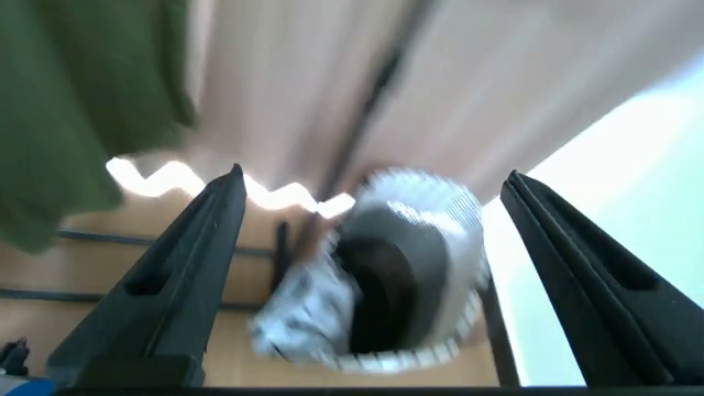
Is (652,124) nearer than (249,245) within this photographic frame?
Yes

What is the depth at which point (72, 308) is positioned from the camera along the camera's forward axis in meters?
0.82

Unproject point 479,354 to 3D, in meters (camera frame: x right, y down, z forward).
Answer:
(0.412, 0.499, 1.129)

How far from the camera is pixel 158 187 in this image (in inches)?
39.30

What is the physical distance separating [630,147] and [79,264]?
51.42 inches

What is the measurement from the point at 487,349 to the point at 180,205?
3.450 ft

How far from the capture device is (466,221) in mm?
862

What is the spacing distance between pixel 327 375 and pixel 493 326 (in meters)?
0.58

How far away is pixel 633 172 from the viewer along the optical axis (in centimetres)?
77.3

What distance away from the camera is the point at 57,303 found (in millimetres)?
811

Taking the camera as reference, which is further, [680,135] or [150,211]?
[150,211]

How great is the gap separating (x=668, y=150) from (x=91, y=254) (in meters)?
1.32

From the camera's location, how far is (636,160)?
30.03 inches

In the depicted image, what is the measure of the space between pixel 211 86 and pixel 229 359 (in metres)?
0.66

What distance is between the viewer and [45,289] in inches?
32.02

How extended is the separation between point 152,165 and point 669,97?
1234 millimetres

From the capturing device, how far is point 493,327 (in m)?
1.17

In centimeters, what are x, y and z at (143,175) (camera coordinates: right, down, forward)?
(-57.5, -6.4, 98.5)

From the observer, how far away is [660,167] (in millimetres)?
725

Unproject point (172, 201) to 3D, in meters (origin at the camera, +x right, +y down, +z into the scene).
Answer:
(-0.502, 0.010, 1.002)

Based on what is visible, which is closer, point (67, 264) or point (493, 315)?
point (67, 264)
